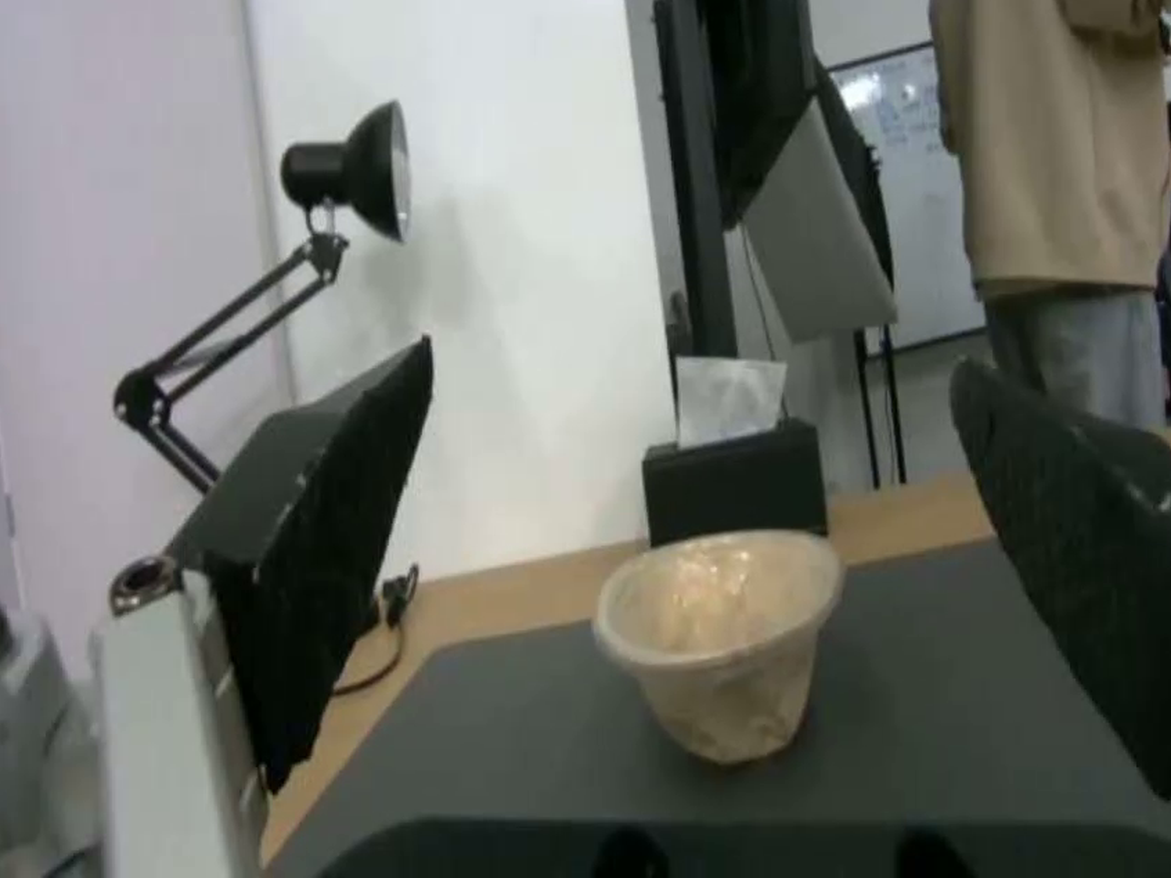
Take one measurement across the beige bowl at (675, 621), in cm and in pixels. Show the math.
Real size ~ 13.7 cm
Edge pixels: (601, 599), (812, 663)
Size in pixels = sqrt((812 - 601)**2 + (663 - 599)**2) = 220 px
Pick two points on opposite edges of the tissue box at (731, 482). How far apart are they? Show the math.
Real size ~ 19.7 cm
Edge pixels: (644, 489), (822, 476)
Size in pixels = sqrt((822 - 644)**2 + (489 - 476)**2) = 178 px
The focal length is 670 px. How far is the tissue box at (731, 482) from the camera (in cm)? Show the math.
Distance from the camera = focal length * real size / size in pixels = 670 * 19.7 / 178 = 74.2 cm
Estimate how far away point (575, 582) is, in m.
0.80
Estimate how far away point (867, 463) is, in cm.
289.9
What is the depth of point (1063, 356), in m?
1.25
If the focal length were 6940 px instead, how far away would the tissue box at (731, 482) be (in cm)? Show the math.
Distance from the camera = focal length * real size / size in pixels = 6940 * 19.7 / 178 = 768.1 cm
